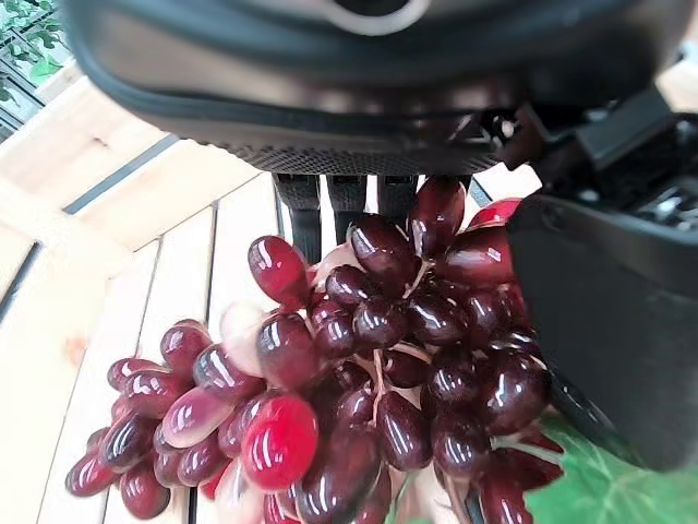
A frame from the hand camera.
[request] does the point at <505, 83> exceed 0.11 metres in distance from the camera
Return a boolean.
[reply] False
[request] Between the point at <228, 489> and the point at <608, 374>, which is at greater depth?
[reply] The point at <228, 489>, I'd say.
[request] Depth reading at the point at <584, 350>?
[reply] About 0.065 metres from the camera.
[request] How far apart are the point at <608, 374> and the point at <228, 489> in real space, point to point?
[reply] 0.110 metres or so.
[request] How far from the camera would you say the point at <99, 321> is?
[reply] 0.305 metres.
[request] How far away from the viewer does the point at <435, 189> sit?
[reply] I'd say 0.102 metres.
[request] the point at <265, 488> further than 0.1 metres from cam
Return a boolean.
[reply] False
